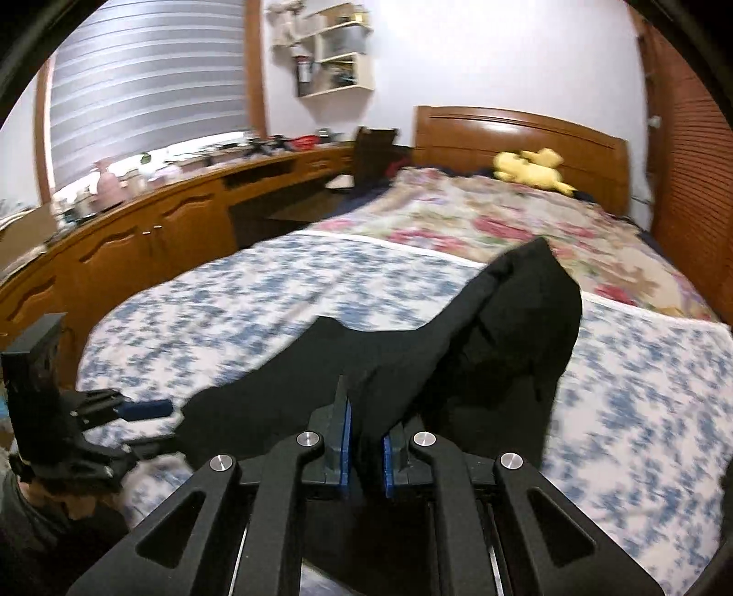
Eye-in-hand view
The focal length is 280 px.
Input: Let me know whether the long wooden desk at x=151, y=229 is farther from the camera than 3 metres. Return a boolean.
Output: false
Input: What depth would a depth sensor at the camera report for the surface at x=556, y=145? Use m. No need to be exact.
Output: roughly 1.4 metres
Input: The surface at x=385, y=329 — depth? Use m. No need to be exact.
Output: roughly 0.5 metres
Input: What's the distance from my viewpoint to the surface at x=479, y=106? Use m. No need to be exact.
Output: roughly 1.6 metres
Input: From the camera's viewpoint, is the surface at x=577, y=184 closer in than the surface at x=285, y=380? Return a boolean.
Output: false
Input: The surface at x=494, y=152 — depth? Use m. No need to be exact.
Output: roughly 1.7 metres
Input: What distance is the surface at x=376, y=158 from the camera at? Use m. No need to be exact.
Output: roughly 1.7 metres
